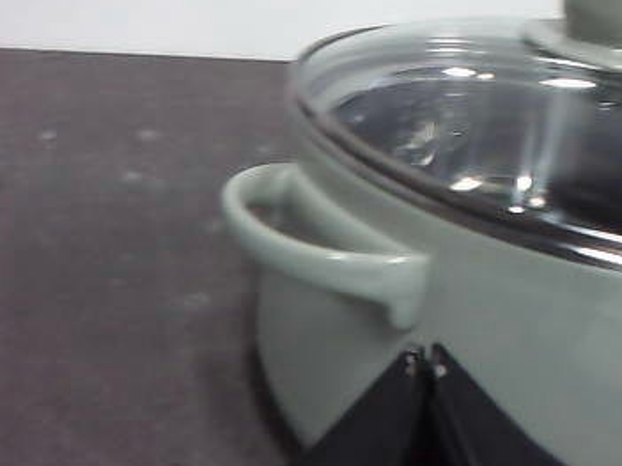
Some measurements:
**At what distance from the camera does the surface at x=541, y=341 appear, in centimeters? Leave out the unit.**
22.6

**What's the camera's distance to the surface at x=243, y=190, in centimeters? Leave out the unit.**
26.5

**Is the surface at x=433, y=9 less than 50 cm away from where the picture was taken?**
no

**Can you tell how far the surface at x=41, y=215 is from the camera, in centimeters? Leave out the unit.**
48.8

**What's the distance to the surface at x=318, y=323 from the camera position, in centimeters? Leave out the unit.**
27.9

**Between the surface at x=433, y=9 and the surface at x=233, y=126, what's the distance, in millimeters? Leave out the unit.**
323

